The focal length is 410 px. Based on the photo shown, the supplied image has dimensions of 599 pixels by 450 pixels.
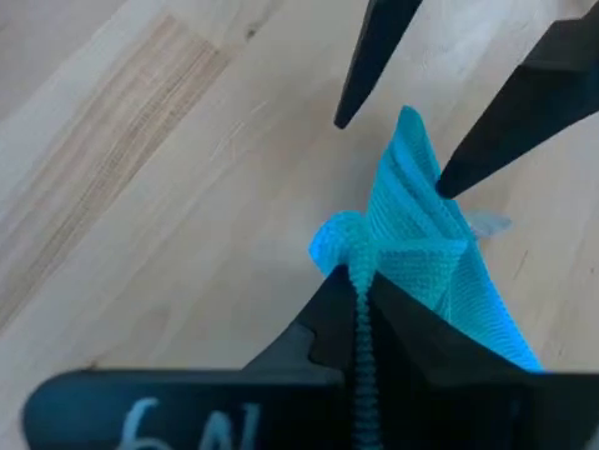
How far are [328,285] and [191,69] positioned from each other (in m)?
0.12

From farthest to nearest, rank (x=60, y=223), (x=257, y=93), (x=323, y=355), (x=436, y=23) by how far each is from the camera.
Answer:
(x=436, y=23)
(x=257, y=93)
(x=60, y=223)
(x=323, y=355)

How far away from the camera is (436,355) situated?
0.199 ft

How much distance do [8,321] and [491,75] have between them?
0.23 meters

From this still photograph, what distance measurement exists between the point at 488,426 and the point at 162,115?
0.15m

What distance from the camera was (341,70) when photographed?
18.0 centimetres

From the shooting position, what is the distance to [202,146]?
15.8 centimetres

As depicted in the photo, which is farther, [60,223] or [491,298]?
[491,298]

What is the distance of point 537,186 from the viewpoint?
0.20 meters

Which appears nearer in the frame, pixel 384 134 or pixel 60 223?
pixel 60 223

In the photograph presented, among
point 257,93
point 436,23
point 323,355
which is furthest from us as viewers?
point 436,23

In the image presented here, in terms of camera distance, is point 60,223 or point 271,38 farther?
point 271,38

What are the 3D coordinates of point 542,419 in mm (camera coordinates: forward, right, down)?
(36, 22, 17)

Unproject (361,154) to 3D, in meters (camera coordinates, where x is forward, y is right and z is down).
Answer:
(0.175, 0.027, -0.031)

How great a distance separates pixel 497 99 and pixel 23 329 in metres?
0.18

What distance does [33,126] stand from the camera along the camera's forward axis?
0.472 feet

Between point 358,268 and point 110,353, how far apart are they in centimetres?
9.2

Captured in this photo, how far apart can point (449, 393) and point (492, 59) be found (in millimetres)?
205

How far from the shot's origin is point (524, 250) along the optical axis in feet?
0.62

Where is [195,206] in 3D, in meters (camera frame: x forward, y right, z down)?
(0.153, -0.039, -0.007)

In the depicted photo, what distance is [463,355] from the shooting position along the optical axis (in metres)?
0.06

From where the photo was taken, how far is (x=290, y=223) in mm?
161

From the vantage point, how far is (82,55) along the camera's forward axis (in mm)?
153
